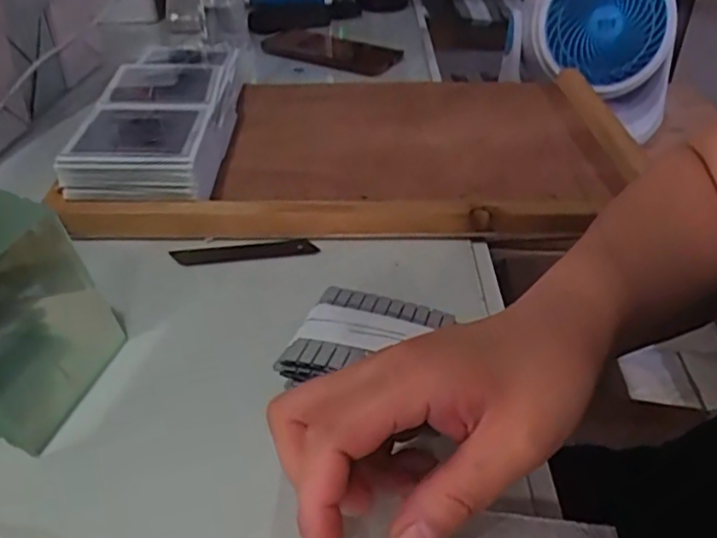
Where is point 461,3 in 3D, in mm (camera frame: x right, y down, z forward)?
(212, -547, 1349)

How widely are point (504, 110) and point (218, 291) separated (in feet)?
1.16

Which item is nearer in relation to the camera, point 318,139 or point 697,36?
point 318,139

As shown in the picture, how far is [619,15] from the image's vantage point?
84.7cm

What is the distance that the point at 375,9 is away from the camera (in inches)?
37.63

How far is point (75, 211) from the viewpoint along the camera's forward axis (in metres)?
0.47

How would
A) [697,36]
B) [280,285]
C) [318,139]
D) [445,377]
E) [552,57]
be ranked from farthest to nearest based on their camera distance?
[697,36] > [552,57] > [318,139] > [280,285] > [445,377]

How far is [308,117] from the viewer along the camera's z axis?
64.3 cm

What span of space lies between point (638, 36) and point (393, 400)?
0.80 metres

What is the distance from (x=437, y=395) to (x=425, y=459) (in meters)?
0.06

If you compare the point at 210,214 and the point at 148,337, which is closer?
the point at 148,337

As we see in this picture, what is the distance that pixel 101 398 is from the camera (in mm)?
357

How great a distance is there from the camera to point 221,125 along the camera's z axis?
1.834 ft

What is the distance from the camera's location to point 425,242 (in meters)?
0.48

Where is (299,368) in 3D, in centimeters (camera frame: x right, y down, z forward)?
(-3.1, 5.2, 34.3)

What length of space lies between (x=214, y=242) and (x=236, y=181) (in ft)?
0.23

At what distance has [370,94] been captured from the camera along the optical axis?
714 mm

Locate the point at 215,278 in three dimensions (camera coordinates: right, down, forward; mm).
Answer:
(-98, 7, 449)

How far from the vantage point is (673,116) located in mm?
1111

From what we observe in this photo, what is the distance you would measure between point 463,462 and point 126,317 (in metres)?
0.26

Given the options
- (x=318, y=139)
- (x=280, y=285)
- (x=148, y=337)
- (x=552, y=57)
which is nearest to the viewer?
(x=148, y=337)

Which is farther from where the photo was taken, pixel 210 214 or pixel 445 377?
pixel 210 214

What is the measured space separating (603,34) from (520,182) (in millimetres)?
436
